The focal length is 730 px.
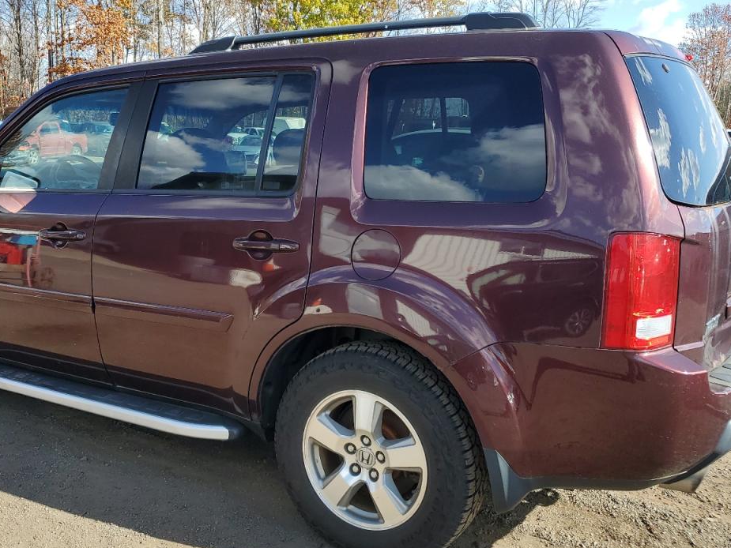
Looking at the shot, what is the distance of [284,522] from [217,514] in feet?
0.96

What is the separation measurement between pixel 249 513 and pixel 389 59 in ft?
6.37

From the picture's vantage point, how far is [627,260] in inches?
89.0

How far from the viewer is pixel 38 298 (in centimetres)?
343

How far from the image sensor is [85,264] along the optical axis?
10.6 feet

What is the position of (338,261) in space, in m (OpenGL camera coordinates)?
(-0.10, 0.04, -2.65)

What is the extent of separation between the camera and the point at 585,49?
95.9 inches

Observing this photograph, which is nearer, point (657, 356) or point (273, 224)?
point (657, 356)

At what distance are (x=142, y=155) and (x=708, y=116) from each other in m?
2.36

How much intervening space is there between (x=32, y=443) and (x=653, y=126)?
324 cm

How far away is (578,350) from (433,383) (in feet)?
1.62

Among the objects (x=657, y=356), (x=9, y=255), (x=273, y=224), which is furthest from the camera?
(x=9, y=255)

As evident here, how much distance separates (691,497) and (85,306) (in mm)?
2862

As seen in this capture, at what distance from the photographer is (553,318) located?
2.33 metres

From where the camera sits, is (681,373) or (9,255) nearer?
(681,373)

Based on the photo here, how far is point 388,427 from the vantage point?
2.68m

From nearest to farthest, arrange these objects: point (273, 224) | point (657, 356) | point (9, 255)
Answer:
1. point (657, 356)
2. point (273, 224)
3. point (9, 255)

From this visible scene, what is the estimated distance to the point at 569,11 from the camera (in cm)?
2689

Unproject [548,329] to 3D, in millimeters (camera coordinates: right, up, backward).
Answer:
(571, -176, -2339)

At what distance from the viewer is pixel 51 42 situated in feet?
116

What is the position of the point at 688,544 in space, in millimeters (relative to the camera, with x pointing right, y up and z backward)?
(1256, -1057, -2937)

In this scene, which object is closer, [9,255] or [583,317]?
[583,317]

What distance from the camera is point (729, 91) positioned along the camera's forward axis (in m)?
57.6
